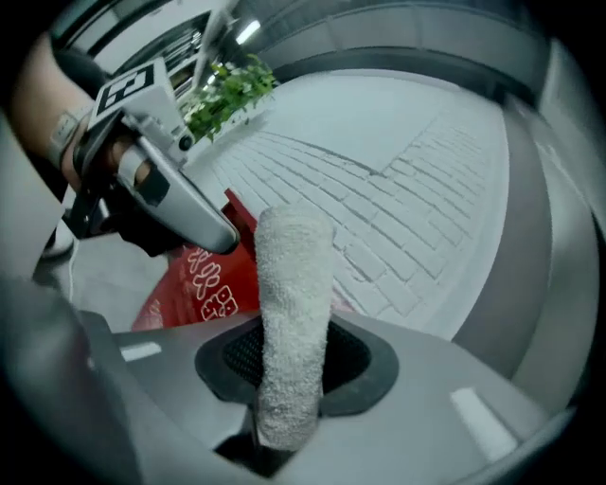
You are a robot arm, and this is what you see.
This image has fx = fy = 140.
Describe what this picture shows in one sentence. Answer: A fisheye view shows a rolled white towel upright at the front of a grey gripper, with a person's hand holding another device on the left, a red item with white markings behind, and a green plant near a white brick-patterned wall.
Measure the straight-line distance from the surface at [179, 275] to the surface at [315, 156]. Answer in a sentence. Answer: distance from the surface at [179, 275] to the surface at [315, 156] is roughly 0.676 m
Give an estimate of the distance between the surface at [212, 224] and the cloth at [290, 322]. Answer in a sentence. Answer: The distance of the surface at [212, 224] from the cloth at [290, 322] is about 0.076 m.
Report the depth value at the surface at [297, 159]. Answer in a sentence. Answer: The estimated depth of the surface at [297, 159] from the camera is 0.656 m.
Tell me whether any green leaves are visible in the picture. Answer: Yes, there are green leaves near the top left.
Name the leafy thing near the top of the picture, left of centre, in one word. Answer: Plant
